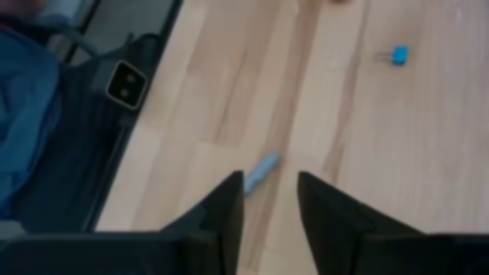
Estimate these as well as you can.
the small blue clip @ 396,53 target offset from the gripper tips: 12.4cm right, 5.1cm up, 13.7cm forward
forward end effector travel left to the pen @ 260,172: 10.0cm
